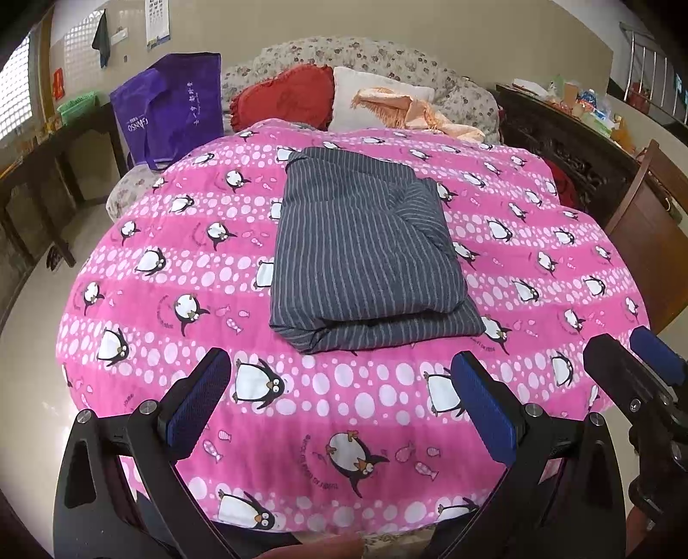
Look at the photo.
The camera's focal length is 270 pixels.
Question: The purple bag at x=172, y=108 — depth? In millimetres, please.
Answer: It's about 500 millimetres away.

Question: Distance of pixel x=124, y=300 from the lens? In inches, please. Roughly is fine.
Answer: 10 inches from the camera.

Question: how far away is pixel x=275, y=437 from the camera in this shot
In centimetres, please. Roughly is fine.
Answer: 20 centimetres from the camera.

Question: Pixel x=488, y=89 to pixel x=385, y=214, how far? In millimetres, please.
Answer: The distance is about 1442 millimetres.

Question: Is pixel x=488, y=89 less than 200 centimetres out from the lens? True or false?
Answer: True

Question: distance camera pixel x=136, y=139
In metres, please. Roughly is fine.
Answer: 0.54 metres, roughly.

